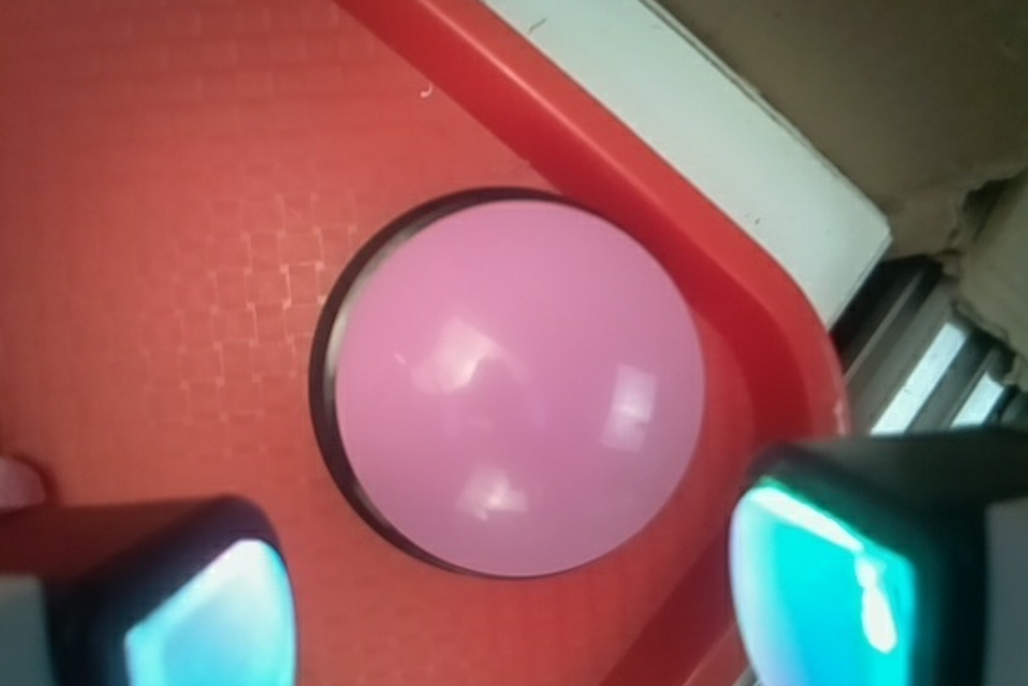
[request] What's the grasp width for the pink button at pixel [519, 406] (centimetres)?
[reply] Something like 7.2 centimetres.
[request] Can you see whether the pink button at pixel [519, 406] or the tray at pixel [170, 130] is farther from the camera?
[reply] The tray.
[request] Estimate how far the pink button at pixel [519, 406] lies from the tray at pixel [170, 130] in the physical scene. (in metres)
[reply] Approximately 0.107 metres.
